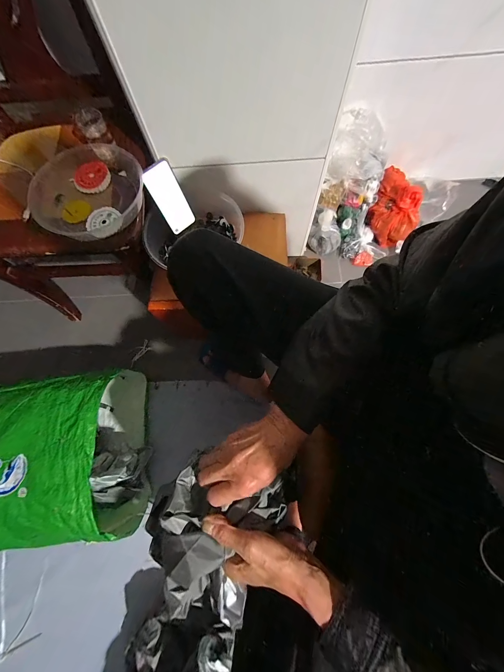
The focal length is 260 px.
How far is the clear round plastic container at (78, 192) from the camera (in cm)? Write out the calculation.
Edges: (26, 196), (144, 196)
Physical size across the line of sight ≈ 25.3 cm
Size in pixels = 144 - 26 = 118 px
Distance from the camera = focal length * physical size / size in pixels = 260 * 25.3 / 118 = 55.7 cm
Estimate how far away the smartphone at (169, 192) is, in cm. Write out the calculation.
Edges: (151, 165), (186, 229)
Physical size across the line of sight ≈ 18.1 cm
Size in pixels = sqrt((186 - 151)^2 + (229 - 165)^2) = 73 px
Distance from the camera = focal length * physical size / size in pixels = 260 * 18.1 / 73 = 64.5 cm
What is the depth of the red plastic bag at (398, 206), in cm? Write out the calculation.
Edges: (405, 175), (378, 244)
Physical size across the line of sight ≈ 28.0 cm
Size in pixels = sqrt((405 - 378)^2 + (244 - 175)^2) = 74 px
Distance from the camera = focal length * physical size / size in pixels = 260 * 28.0 / 74 = 98.4 cm
